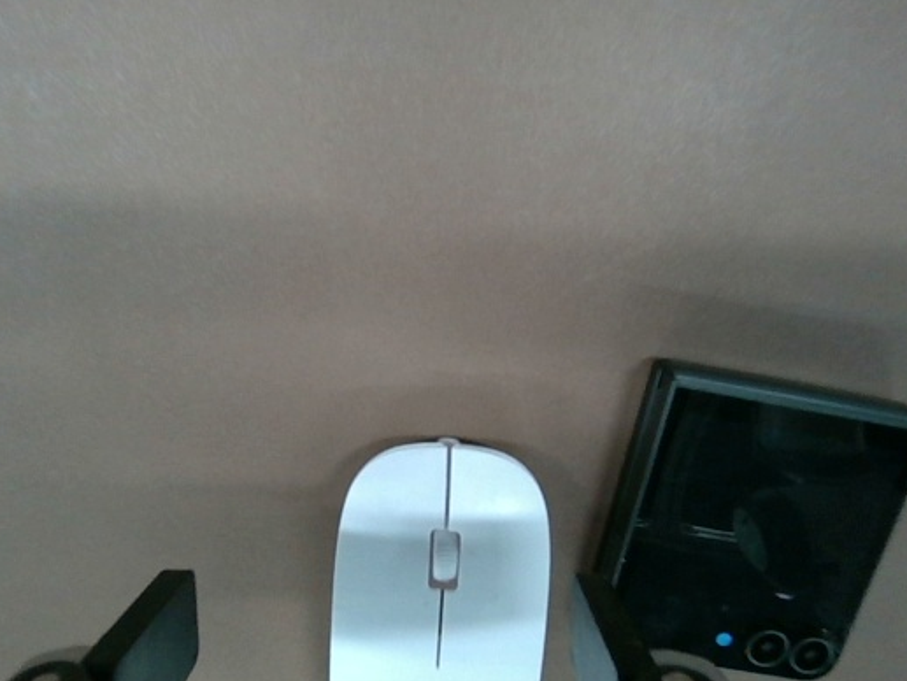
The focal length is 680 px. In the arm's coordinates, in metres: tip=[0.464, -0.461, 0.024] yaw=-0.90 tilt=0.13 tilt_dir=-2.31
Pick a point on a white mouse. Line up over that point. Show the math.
White mouse: pixel (441, 622)
Going straight down, the gripper lands at: (385, 592)
Error right in the picture ≈ 0.014 m
Error up in the picture ≈ -0.008 m
Picture right, in the arm's axes = (cos(yaw), sin(yaw)) = (cos(-0.90), sin(-0.90)) = (0.622, -0.783)
Picture up, in the arm's axes = (-sin(yaw), cos(yaw)) = (0.783, 0.622)
Move = error right × picture right + error up × picture up = 0.014 × (0.622, -0.783) + (-0.008) × (0.783, 0.622) = (0.002, -0.016) m
Target = tip + move = (0.464, -0.461) + (0.002, -0.016) = (0.466, -0.477) m
Distance to move = √(0.002² + (-0.016)²) = 0.016 m
Lined up already (within 0.02 m)? 0.016 < 0.02, so yes
